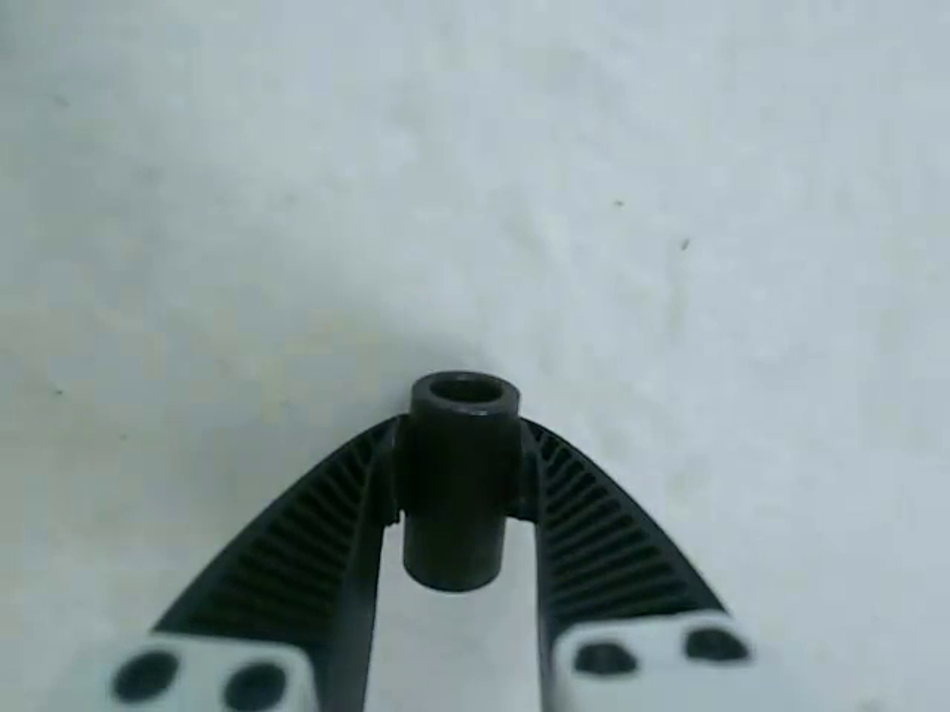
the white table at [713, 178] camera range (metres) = 0.120
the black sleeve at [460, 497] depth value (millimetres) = 119
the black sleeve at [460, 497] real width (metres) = 0.024
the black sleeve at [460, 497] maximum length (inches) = 1.6
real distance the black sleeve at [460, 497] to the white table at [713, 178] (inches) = 2.9
